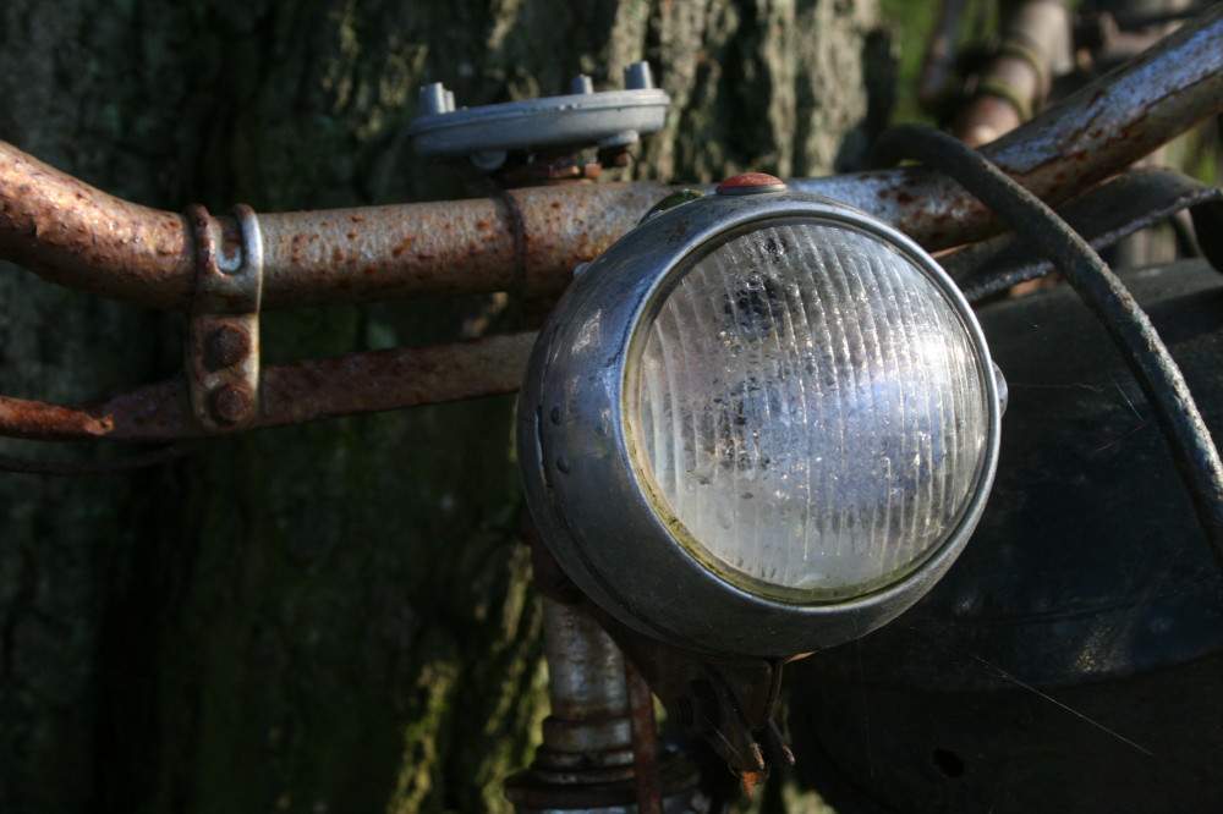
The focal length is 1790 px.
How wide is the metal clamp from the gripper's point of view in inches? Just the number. 0.6
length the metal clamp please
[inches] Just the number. 2.1
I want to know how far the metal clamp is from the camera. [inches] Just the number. 16.8
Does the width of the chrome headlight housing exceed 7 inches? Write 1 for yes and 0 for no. 0
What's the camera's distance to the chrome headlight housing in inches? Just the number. 13.6
